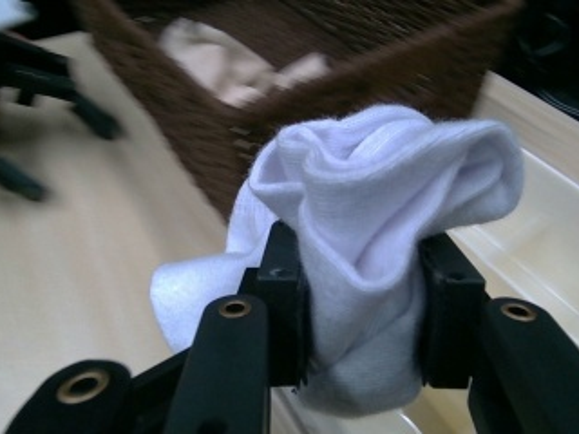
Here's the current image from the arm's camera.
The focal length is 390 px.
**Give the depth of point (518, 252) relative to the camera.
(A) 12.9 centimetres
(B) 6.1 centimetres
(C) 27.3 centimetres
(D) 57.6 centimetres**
(C)

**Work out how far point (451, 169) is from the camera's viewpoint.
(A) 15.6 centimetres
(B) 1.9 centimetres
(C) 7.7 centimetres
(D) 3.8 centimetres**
(C)

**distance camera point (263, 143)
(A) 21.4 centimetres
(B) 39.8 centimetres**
(A)

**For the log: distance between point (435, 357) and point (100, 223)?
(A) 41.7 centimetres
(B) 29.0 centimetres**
(B)

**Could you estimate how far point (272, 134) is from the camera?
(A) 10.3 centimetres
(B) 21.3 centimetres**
(B)

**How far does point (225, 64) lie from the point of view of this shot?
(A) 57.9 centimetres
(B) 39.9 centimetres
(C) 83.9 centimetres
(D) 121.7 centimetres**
(B)

